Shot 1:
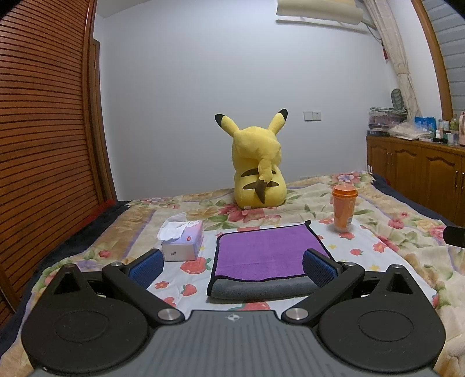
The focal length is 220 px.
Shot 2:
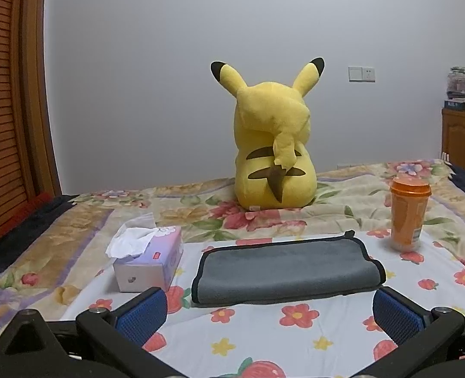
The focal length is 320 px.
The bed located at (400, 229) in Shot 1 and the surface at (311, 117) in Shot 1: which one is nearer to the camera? bed located at (400, 229) in Shot 1
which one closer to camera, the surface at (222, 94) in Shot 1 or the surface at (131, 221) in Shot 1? surface at (131, 221) in Shot 1
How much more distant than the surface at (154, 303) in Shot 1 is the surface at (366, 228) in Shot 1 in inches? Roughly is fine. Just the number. 21
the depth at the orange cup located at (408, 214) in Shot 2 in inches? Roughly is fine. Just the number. 20
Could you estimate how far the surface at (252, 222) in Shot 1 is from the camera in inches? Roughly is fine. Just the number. 32
